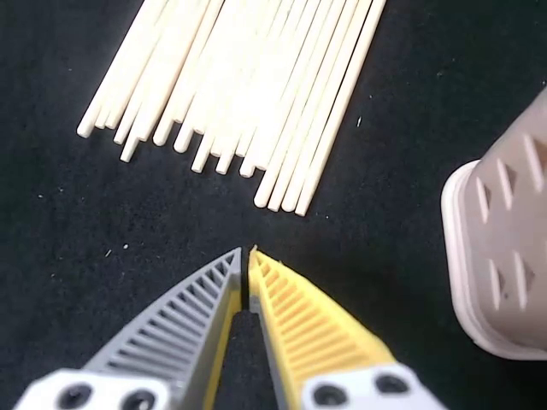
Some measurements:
> I want to know how far the point at (127, 14) is from the camera. I need it in mm.
200 mm
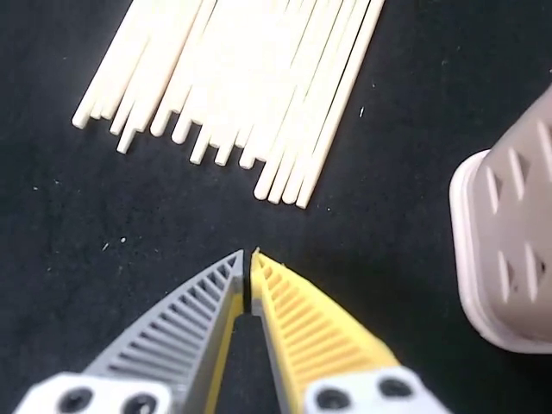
> I want to know how far the point at (306, 134) is from the camera. I need it in mm.
162 mm
